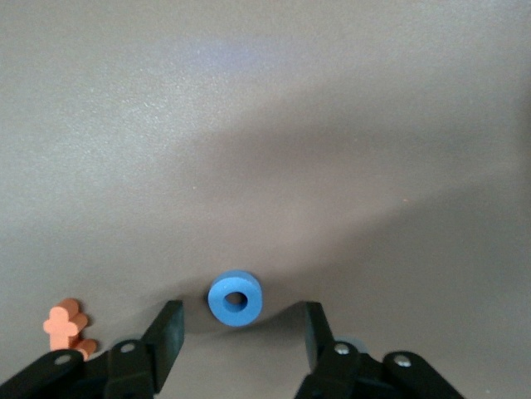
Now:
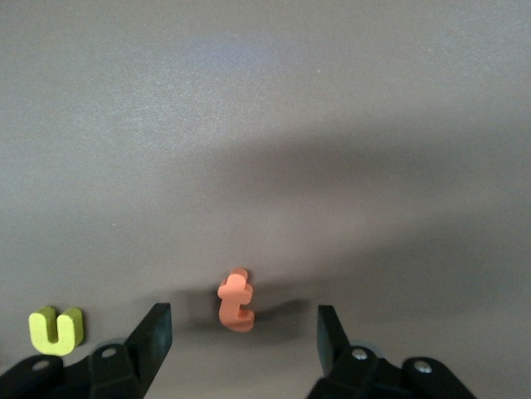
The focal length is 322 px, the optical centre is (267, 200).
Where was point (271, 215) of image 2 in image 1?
[85, 242]
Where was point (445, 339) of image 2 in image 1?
[293, 345]
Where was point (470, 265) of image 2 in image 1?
[300, 267]
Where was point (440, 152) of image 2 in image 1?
[238, 155]
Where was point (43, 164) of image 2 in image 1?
out of view
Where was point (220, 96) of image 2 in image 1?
[3, 129]
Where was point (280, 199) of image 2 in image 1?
[90, 225]
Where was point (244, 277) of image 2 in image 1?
[64, 309]
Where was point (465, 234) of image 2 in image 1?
[286, 236]
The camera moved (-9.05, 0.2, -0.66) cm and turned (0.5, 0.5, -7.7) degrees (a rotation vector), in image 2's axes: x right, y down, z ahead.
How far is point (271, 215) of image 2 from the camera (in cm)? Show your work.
Same point in image 1: (85, 242)
Lens distortion: small
With the camera's turn undone = (85, 242) rotated by (-0.5, -0.5, 7.7) degrees = (77, 220)
Parallax in x = 77 − 271 = -194 px
Pixels from centre = 77 − 267 = -190 px
Depth = (focal length × move right − pixels from centre × move ahead) ÷ parallax = (322 × (-9.05) − (-190) × (-0.66)) ÷ (-194) = (-2914.1 − 125.4) ÷ (-194) = -3039.5 ÷ (-194) = 15.7 cm
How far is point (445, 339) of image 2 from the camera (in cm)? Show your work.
Same point in image 1: (293, 345)
Lens distortion: small
With the camera's turn undone = (293, 345) rotated by (-0.5, -0.5, 7.7) degrees = (270, 350)
Parallax in x = 270 − 445 = -175 px
Pixels from centre = 270 − 267 = 3 px
Depth = (focal length × move right − pixels from centre × move ahead) ÷ parallax = (322 × (-9.05) − 3 × (-0.66)) ÷ (-175) = (-2914.1 − (-1.98)) ÷ (-175) = -2912.12 ÷ (-175) = 16.6 cm
